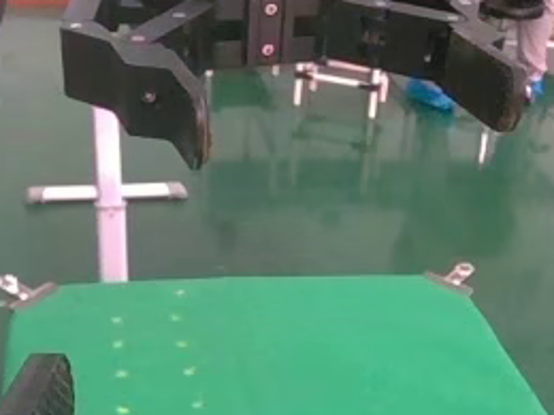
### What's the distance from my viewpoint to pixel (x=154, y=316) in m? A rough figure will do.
I'd say 1.2 metres.

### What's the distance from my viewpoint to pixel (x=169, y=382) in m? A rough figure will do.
I'd say 1.1 metres.

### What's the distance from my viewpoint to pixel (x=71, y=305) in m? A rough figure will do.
I'd say 1.3 metres.

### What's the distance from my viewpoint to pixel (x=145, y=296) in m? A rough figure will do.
I'd say 1.3 metres.

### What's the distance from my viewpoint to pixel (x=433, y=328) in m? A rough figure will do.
I'd say 1.2 metres.

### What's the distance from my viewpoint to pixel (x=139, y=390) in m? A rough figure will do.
I'd say 1.1 metres.

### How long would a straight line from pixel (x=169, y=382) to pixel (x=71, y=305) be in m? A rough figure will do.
Estimated: 0.2 metres.

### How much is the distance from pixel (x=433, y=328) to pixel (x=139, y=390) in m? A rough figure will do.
0.4 metres or so.

